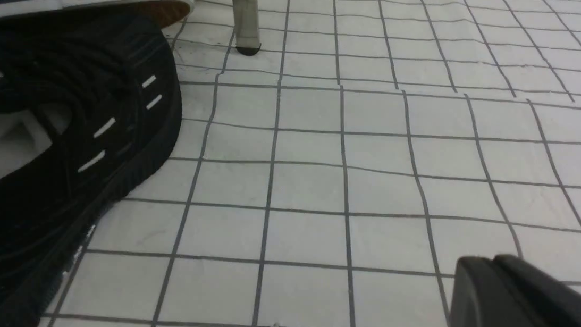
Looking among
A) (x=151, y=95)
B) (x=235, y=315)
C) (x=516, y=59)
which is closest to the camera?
(x=235, y=315)

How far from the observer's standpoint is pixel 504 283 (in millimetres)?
93

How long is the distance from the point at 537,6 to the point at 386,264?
40.2 centimetres

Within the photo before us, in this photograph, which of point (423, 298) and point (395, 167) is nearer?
point (423, 298)

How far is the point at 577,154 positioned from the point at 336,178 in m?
0.176

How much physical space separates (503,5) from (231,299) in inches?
17.59

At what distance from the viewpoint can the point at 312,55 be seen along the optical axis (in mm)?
432

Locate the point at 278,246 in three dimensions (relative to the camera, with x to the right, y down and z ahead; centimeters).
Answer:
(-0.7, 4.8, 27.3)

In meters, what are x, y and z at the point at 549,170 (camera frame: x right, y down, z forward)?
(0.177, 0.005, 0.328)

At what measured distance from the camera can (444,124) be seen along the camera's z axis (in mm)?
363

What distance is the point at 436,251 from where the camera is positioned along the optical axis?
0.274 meters

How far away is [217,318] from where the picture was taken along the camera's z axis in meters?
0.239

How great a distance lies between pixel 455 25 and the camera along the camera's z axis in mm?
484

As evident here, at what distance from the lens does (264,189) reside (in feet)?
1.008

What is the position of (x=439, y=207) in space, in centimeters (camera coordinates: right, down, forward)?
(9.3, 2.7, 30.0)

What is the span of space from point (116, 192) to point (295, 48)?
225 mm

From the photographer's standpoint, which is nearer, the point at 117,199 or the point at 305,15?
the point at 117,199

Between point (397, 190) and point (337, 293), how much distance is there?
9.0cm

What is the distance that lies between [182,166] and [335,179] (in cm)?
10.1

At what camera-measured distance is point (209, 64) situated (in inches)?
16.31

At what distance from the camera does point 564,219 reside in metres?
0.295

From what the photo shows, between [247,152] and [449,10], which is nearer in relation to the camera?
[247,152]

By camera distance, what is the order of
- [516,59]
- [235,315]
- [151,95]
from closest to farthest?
[235,315], [151,95], [516,59]
